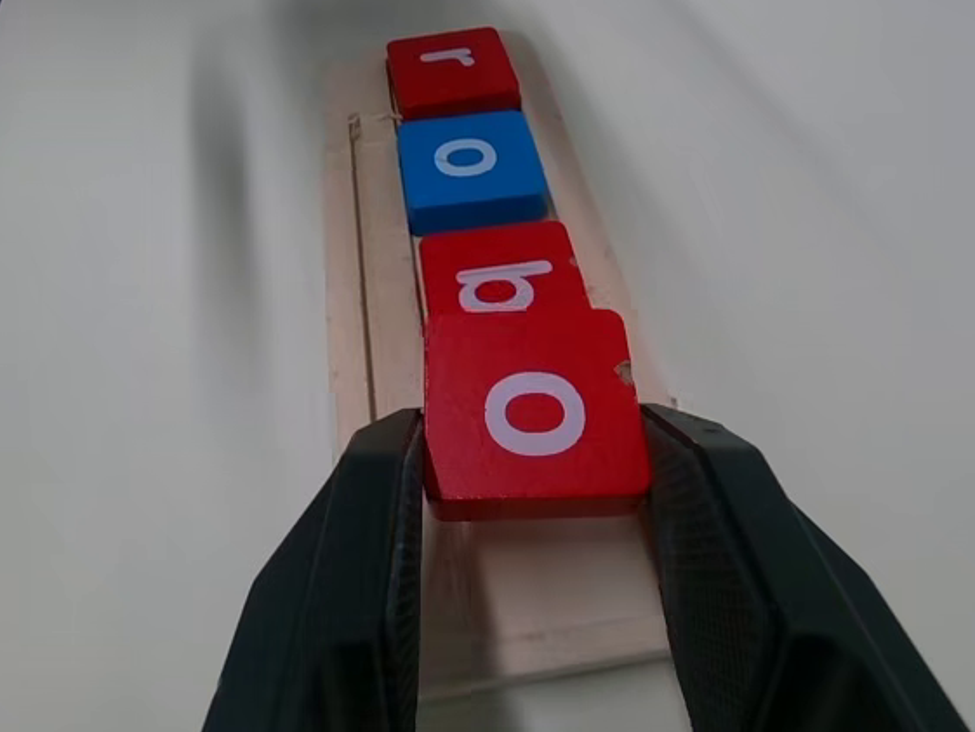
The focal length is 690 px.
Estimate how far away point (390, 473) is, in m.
0.078
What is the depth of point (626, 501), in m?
0.092
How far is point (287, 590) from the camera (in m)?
0.065
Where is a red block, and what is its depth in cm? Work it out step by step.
Pixel: (454, 73)
Edges: (391, 79), (512, 67)
Apparent size = sqrt((512 - 391)^2 + (79 - 67)^2) = 122 px
Actual size ≈ 2.9 cm
Distance = focal length * actual size / apparent size = 690 * 2.9 / 122 = 16.4 cm
